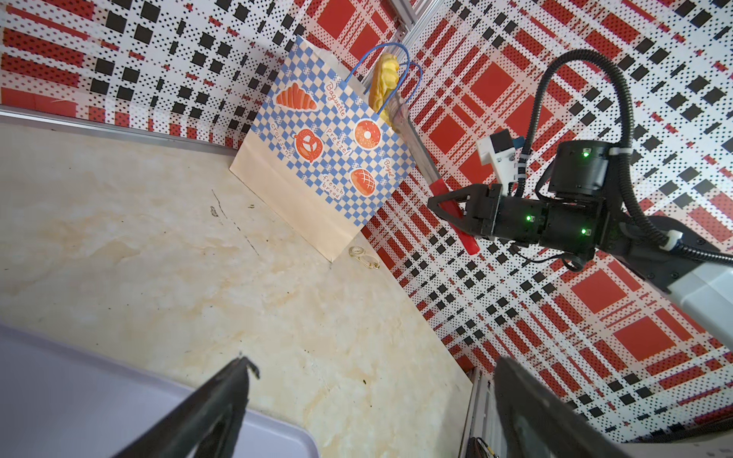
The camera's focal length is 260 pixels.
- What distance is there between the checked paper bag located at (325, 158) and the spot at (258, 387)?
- about 33.7 centimeters
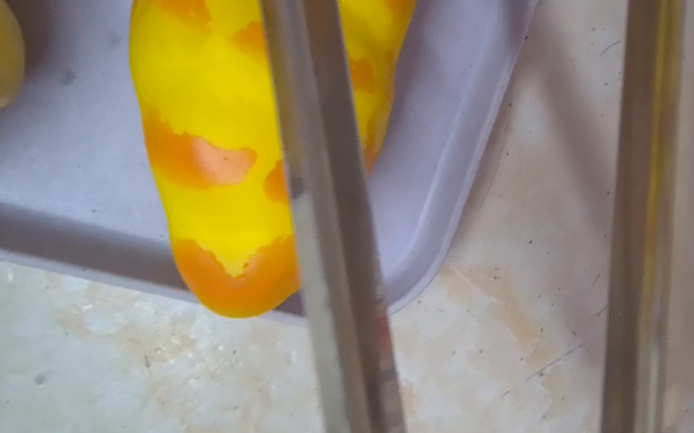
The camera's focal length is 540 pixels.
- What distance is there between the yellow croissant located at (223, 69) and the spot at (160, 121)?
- about 2.0 centimeters
